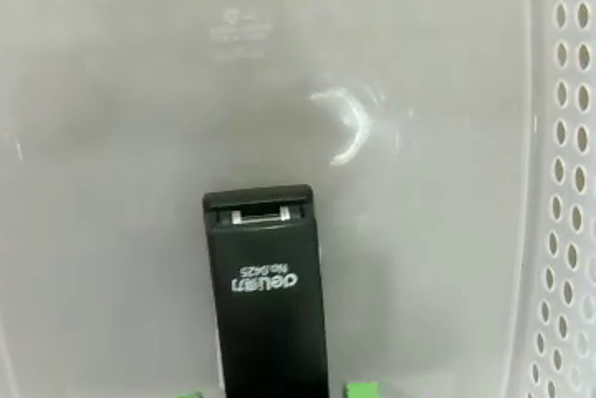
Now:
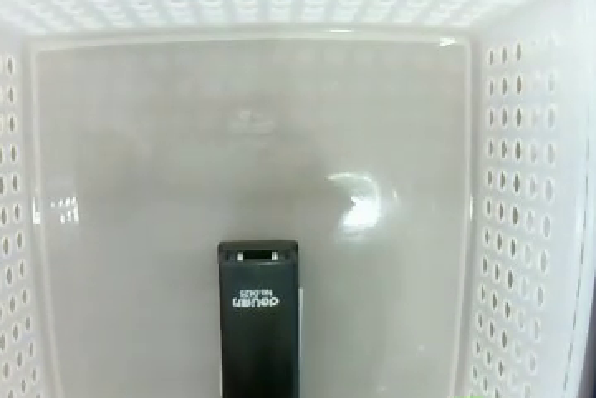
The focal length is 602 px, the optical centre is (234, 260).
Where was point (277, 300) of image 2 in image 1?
[294, 279]
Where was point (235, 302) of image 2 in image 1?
[236, 285]
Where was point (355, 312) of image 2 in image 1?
[388, 273]
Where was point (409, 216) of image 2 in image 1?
[456, 145]
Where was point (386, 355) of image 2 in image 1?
[428, 324]
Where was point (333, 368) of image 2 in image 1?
[362, 345]
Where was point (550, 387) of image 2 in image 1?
out of view
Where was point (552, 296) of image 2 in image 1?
out of view
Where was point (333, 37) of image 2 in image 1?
out of view
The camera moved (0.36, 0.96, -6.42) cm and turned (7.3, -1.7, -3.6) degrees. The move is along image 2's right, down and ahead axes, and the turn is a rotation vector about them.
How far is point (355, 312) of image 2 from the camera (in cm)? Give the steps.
Match in image 1: (388, 273)
Lens distortion: small
Corrected for the turn = (388, 273) rotated by (-7.3, 1.7, 3.6) degrees = (406, 361)
Shift in x = 406 − 355 = 51 px
Pixels from centre = 406 − 234 = 172 px
Depth = (focal length × move right − pixels from centre × move ahead) ÷ shift = (602 × 0.36 − 172 × (-6.42)) ÷ 51 = (216.72 − (-1104.24)) ÷ 51 = 1320.96 ÷ 51 = 25.9 cm
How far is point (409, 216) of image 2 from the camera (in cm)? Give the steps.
Match in image 1: (456, 145)
Lens distortion: too large to triangulate
Depth ≈ 24.4 cm
